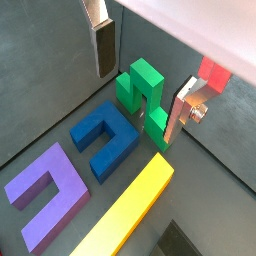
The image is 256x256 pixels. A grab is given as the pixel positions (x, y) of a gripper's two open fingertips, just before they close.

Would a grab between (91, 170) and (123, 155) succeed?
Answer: No

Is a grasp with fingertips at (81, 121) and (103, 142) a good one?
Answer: Yes

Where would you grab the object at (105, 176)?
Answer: [[102, 139], [138, 159]]

